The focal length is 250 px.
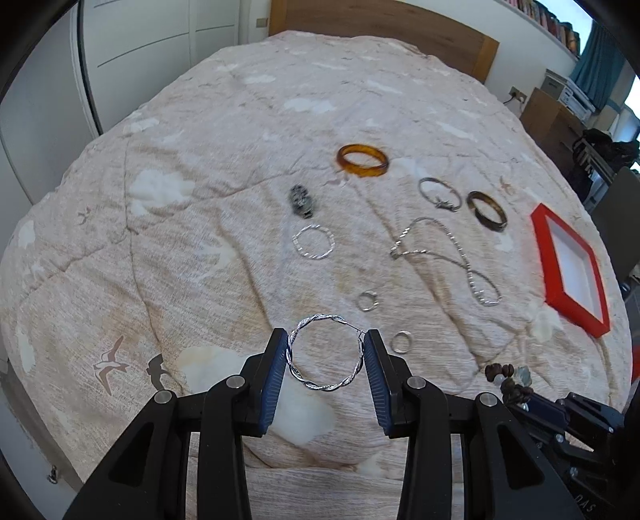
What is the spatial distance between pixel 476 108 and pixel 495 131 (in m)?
0.21

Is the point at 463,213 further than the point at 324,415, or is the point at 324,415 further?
the point at 463,213

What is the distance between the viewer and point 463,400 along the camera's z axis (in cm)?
6.9

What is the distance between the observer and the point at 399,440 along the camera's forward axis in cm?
16.2

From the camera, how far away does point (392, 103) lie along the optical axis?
493 millimetres

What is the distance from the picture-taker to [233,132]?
1.050 ft

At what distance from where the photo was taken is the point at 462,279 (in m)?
0.24

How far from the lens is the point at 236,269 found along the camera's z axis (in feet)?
0.72

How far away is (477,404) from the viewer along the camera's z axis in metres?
0.06

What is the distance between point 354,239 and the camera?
254 millimetres

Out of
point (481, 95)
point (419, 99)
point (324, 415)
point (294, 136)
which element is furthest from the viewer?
point (481, 95)

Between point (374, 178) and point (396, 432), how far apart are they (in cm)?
29.7

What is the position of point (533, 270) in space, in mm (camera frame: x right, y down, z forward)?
(306, -4, 270)

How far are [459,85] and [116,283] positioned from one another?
4.624ft

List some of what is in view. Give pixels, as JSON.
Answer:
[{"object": "twisted silver hoop", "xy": [326, 352]}]

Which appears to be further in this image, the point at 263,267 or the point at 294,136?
the point at 294,136

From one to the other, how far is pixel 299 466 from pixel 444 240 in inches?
10.69

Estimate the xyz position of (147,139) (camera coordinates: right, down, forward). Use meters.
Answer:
(-0.309, -0.231, 0.295)
